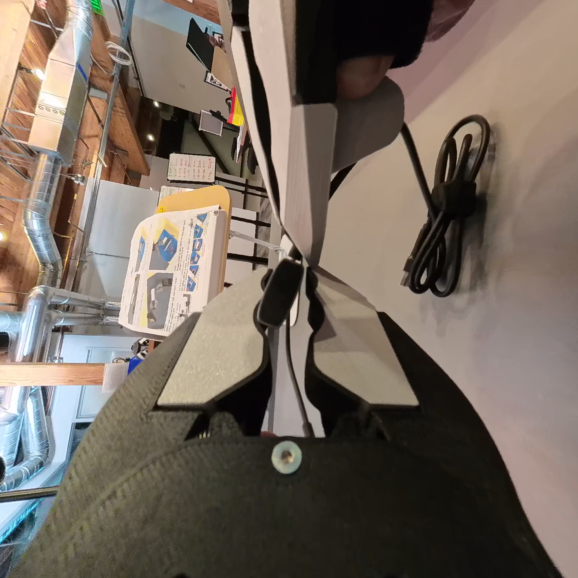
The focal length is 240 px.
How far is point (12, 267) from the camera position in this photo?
3.23 m

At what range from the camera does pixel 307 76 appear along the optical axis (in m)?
0.07

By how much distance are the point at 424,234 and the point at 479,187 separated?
0.04 metres

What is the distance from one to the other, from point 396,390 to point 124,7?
7.45m

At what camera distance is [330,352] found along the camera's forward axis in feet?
0.25

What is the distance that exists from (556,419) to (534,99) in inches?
7.17

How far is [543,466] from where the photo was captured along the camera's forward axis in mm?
126

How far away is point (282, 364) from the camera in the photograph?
1.782ft

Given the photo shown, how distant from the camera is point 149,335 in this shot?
53.8 centimetres

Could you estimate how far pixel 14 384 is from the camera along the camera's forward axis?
7.099 ft

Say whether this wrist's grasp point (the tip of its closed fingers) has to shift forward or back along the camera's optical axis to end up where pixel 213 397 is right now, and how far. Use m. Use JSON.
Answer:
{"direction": "back", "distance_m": 0.079}

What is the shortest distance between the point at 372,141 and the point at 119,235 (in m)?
5.29

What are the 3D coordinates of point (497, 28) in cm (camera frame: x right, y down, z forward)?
(14.7, -18.5, 17.2)

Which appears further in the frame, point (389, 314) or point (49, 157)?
point (49, 157)

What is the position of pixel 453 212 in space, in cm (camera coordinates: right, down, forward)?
(11.6, -5.4, 17.2)

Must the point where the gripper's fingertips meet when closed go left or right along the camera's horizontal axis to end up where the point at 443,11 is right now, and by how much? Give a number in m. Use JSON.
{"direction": "right", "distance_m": 0.059}

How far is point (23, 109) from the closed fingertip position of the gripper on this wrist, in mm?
5281

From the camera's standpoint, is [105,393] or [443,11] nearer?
[443,11]

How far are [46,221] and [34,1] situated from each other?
2.43m

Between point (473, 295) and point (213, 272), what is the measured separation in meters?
0.41

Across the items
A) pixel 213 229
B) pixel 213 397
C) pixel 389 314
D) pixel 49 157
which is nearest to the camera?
pixel 213 397

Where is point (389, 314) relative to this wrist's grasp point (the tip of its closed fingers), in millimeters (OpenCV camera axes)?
(101, 36, 101)

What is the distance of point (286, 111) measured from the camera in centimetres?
7.8

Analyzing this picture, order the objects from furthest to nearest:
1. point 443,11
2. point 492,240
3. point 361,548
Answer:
point 492,240 → point 443,11 → point 361,548

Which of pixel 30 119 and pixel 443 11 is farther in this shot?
pixel 30 119

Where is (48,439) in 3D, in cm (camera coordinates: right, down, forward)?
(-286.5, 179.7, 288.6)

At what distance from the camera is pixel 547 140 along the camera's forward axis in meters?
0.14
